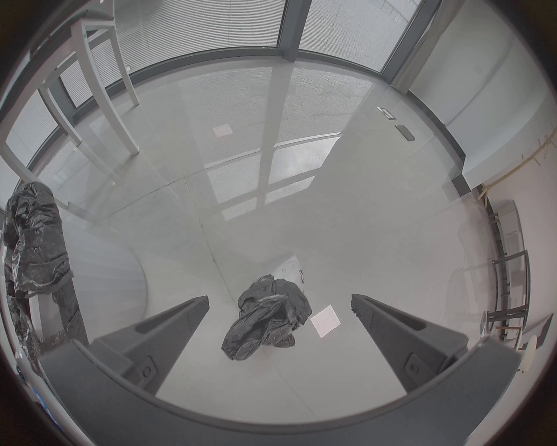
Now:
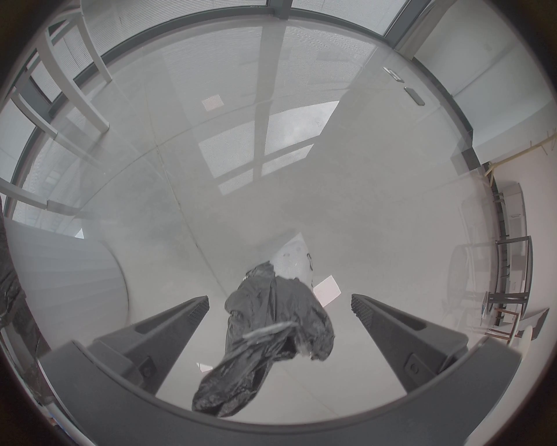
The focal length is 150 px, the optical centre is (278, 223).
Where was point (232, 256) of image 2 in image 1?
[242, 269]
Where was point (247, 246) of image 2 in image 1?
[254, 262]
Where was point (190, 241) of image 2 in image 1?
[210, 255]
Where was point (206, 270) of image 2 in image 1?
[220, 278]
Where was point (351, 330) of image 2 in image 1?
[338, 338]
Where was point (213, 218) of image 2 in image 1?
[229, 239]
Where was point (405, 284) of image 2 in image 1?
[388, 301]
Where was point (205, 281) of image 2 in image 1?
[219, 287]
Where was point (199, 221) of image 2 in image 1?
[218, 240]
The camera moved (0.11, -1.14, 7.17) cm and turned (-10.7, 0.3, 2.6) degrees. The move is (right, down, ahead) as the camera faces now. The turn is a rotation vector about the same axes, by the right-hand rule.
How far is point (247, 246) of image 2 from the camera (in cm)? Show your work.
In image 1: (254, 262)
Lens distortion: small
With the camera's turn undone = (254, 262) rotated by (10.7, -0.3, -2.6) degrees = (255, 234)
Disparity in y = 234 - 246 = -12 px
Pixels from centre = 234 - 223 = 11 px
Depth = (focal length · move down - pixels from centre · move ahead) / disparity = (150 · (-1.14) - 11 · 7.17) / (-12) = (-171 - 78.87) / (-12) = -249.87 / (-12) = 20.8 cm
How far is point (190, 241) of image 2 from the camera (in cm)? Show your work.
In image 1: (210, 255)
Lens distortion: too large to triangulate
Estimated depth ≈ 20.5 cm
